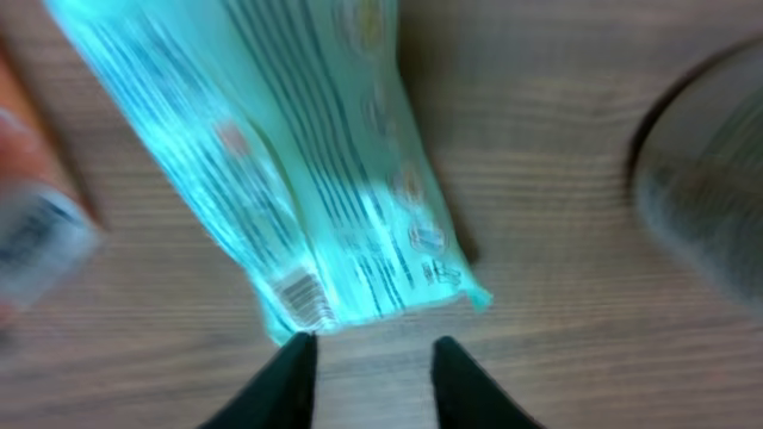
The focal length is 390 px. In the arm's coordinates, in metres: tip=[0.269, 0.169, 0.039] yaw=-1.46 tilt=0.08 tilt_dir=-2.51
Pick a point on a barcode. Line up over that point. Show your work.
Barcode: pixel (301, 292)
Going straight down, the gripper lands at: (374, 286)
Offset right in the image ~ -0.023 m
Offset up in the image ~ -0.002 m
Image right, in the arm's axes = (cos(yaw), sin(yaw)) = (cos(-1.46), sin(-1.46)) = (0.111, -0.994)
Image up, in the arm's axes = (-sin(yaw), cos(yaw)) = (0.994, 0.111)
Move = offset right * image right + offset up * image up = -0.023 * (0.111, -0.994) + (-0.002) * (0.994, 0.111) = (-0.005, 0.023) m
Goal = tip + move = (0.269, 0.169) + (-0.005, 0.023) = (0.264, 0.192) m
Length of the move = sqrt((-0.005)**2 + 0.023**2) = 0.024 m
Already lined up (within 0.02 m)? 0.024 >= 0.02, so no
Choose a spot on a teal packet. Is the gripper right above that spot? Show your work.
Teal packet: pixel (337, 218)
Going straight down, the gripper lands at: (374, 286)
Offset right in the image ~ -0.010 m
Offset up in the image ~ 0.024 m
Image right, in the arm's axes = (cos(yaw), sin(yaw)) = (cos(-1.46), sin(-1.46)) = (0.111, -0.994)
Image up, in the arm's axes = (-sin(yaw), cos(yaw)) = (0.994, 0.111)
Move = offset right * image right + offset up * image up = -0.010 * (0.111, -0.994) + 0.024 * (0.994, 0.111) = (0.023, 0.013) m
Goal = tip + move = (0.269, 0.169) + (0.023, 0.013) = (0.292, 0.182) m
Length of the move = sqrt(0.023**2 + 0.013**2) = 0.026 m
Lined up (within 0.02 m)? 0.026 >= 0.02, so no
